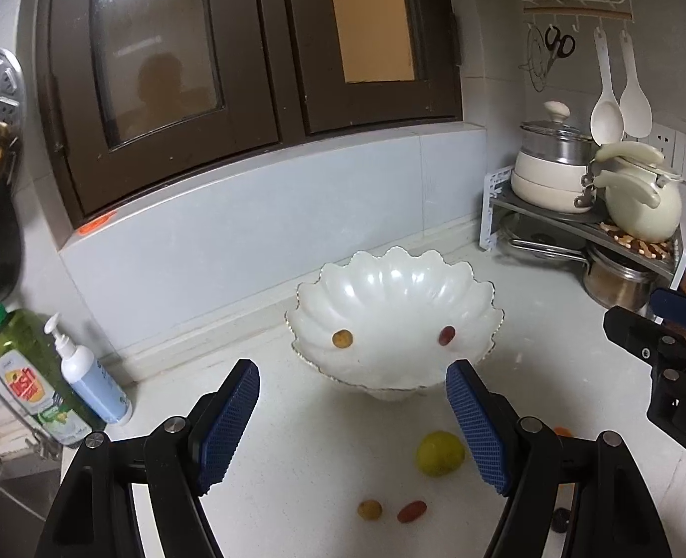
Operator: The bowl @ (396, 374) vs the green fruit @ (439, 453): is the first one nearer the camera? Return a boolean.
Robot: false
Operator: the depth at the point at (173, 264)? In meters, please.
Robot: 0.386
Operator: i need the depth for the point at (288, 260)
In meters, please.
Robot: 0.471
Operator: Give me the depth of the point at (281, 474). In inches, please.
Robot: 11.1
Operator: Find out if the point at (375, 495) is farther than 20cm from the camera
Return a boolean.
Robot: true
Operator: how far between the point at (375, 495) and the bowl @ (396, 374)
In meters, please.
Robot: 0.160
